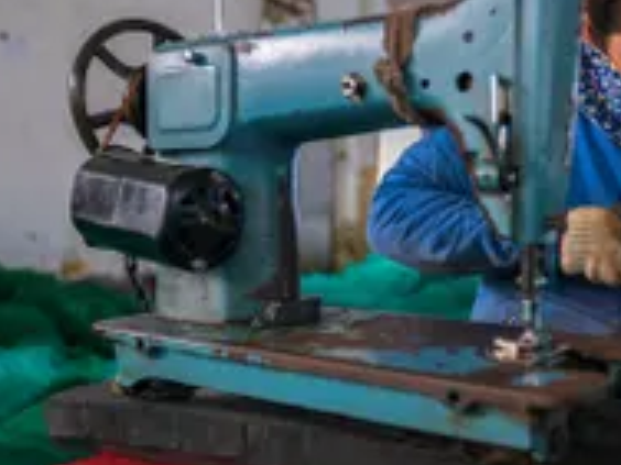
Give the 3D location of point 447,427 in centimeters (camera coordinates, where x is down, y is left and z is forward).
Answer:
(18, -12, 82)

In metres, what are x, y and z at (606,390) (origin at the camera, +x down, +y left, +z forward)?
(0.14, -0.26, 0.79)

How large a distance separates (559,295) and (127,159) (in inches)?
26.8

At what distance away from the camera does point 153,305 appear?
1.28 metres

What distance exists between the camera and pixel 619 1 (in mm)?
1283

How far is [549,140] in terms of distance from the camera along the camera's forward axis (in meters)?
0.98

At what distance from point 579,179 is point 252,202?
1.89ft

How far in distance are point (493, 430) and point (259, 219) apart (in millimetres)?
504

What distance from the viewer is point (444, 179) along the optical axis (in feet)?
4.98

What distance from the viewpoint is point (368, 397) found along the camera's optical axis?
0.88 m

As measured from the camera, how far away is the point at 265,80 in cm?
116

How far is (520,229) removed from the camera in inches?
38.6

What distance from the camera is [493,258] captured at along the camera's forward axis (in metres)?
1.37

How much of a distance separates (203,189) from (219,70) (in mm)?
150

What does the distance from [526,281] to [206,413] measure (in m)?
0.35

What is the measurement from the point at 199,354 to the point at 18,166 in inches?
111

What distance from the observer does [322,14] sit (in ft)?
17.6

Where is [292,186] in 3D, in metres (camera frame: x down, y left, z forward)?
(-0.06, 0.02, 1.25)
